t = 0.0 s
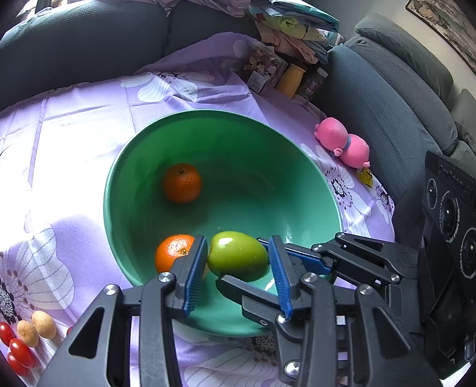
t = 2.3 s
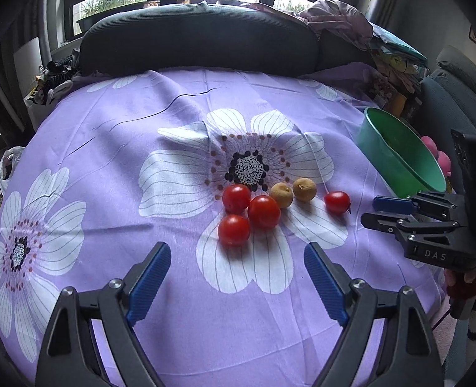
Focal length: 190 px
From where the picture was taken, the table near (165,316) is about 9.9 cm away.
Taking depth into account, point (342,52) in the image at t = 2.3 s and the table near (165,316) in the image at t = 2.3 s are 77.8 cm apart.
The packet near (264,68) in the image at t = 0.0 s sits 40.9 cm from the camera.
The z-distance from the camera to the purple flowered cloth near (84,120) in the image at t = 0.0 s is 20.2 cm.
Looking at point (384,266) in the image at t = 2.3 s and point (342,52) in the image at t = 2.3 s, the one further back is point (342,52) in the image at t = 2.3 s.
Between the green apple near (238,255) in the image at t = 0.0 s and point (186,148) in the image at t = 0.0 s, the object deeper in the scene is point (186,148) in the image at t = 0.0 s.
